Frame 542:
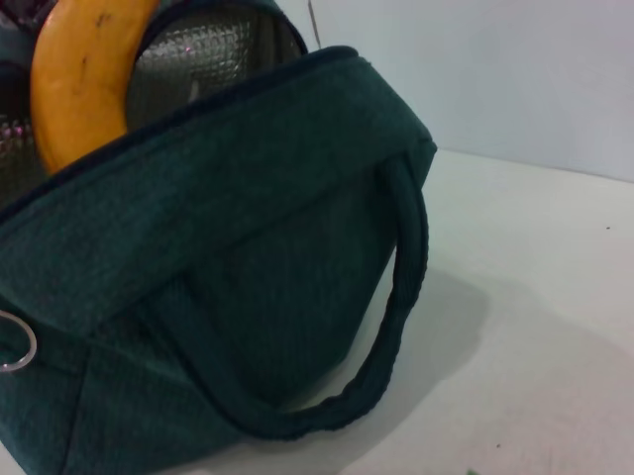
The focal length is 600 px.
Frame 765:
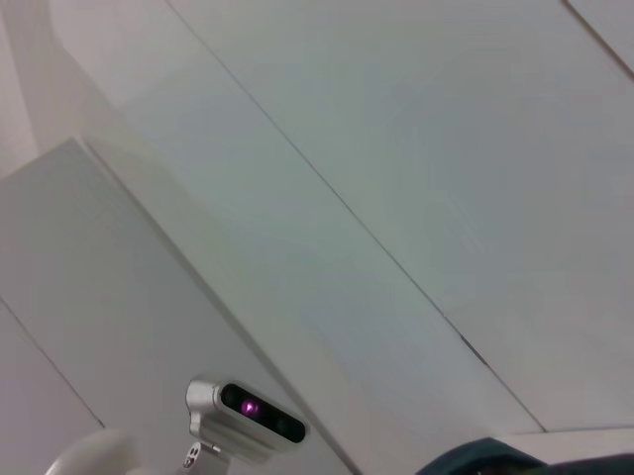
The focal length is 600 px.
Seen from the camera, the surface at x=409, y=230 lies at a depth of 650 millimetres.
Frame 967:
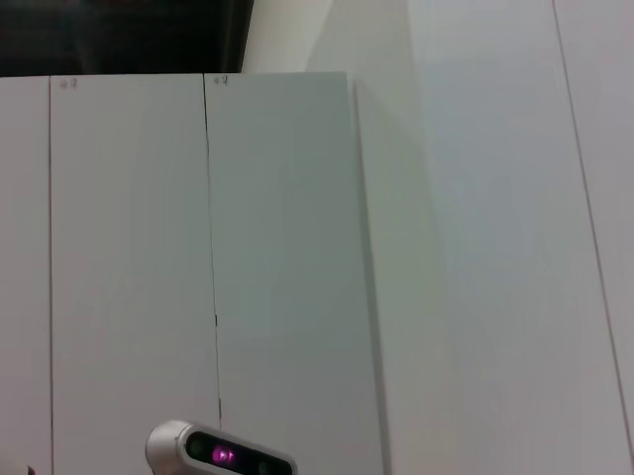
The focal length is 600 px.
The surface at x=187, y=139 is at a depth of 1477 millimetres.
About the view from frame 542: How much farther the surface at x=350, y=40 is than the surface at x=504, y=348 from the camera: 295 millimetres.
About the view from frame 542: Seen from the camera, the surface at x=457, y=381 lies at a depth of 322 millimetres.
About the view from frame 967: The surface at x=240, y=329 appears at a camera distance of 1389 millimetres.
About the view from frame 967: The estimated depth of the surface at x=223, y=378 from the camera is 1370 millimetres.
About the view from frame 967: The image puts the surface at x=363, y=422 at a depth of 1351 millimetres.
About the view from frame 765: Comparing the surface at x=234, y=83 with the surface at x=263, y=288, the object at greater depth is the surface at x=263, y=288.
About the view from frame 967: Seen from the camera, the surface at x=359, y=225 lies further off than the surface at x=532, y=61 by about 710 millimetres.
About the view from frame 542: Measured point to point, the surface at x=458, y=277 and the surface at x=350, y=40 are 332 millimetres apart.
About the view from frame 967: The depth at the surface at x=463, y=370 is 923 millimetres.
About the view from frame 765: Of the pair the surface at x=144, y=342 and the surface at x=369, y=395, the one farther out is the surface at x=144, y=342.
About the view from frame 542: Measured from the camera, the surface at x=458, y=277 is 405 millimetres away.
